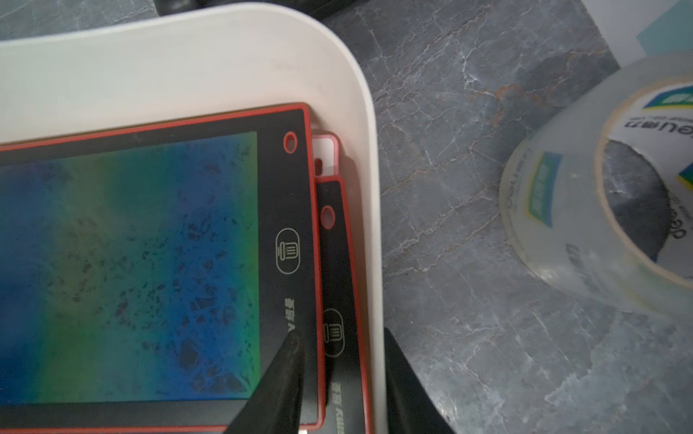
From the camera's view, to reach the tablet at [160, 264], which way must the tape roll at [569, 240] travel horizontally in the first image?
left
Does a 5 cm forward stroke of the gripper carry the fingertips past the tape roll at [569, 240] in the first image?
yes
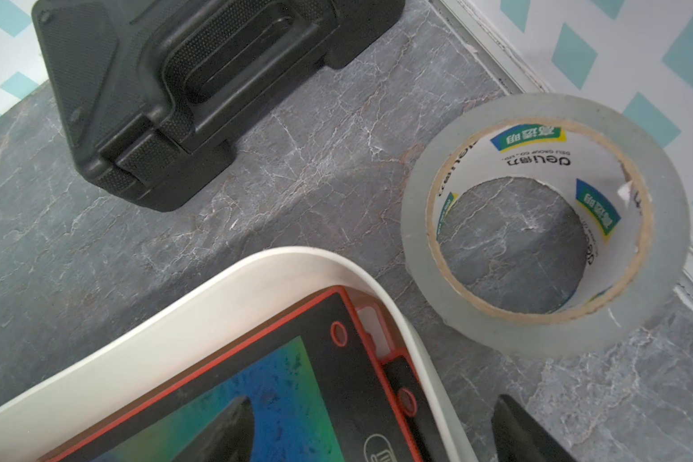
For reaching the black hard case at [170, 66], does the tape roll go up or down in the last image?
up
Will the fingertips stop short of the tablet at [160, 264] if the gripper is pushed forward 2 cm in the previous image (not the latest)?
yes
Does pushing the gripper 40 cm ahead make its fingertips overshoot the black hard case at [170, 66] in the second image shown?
yes
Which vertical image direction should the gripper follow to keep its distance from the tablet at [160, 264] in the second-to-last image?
down
